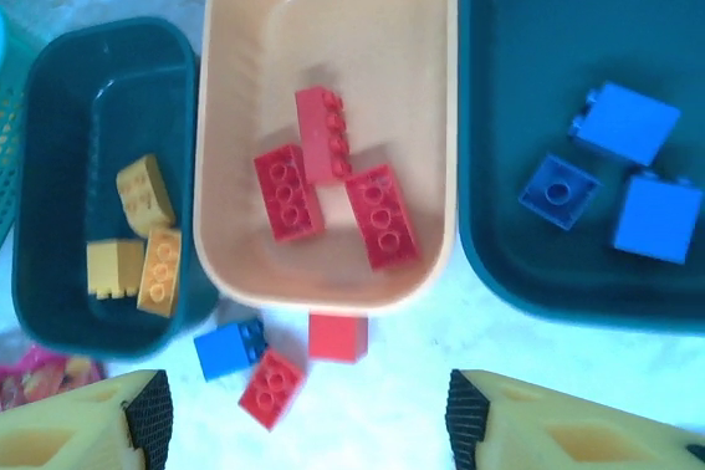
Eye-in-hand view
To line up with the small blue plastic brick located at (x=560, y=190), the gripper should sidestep right.
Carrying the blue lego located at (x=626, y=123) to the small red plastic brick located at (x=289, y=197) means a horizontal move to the left in the frame.
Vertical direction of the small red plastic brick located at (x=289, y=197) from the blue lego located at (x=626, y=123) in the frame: down
